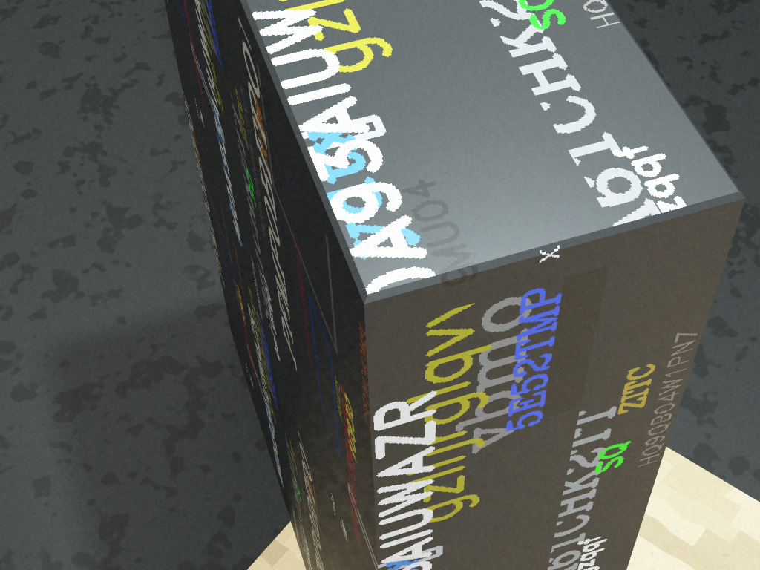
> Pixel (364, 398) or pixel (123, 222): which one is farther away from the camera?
pixel (123, 222)
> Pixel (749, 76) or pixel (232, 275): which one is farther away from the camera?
pixel (749, 76)
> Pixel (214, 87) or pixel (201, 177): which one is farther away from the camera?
pixel (201, 177)
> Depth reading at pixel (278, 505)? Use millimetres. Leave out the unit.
446
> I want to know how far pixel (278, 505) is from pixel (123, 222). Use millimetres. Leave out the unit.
156
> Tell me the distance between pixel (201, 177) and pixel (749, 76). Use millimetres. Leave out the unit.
296
